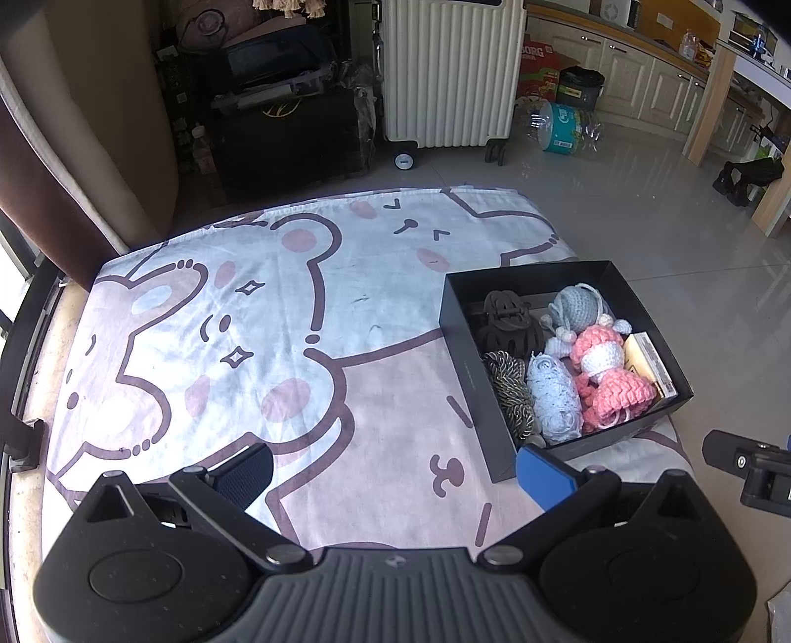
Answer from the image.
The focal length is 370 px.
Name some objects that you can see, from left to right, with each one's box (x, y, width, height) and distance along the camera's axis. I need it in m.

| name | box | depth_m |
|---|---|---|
| large clear plastic bottle | [192, 125, 36, 81] | 0.678 |
| black open box | [439, 261, 254, 222] | 0.361 |
| dark brown yarn bundle | [483, 351, 62, 97] | 0.313 |
| large clear plastic bottle | [514, 99, 88, 56] | 0.942 |
| light blue yarn skein | [526, 353, 57, 92] | 0.285 |
| blue crochet toy | [540, 283, 92, 76] | 0.337 |
| black trash bin | [556, 66, 50, 45] | 0.934 |
| pink crochet doll | [570, 315, 86, 120] | 0.281 |

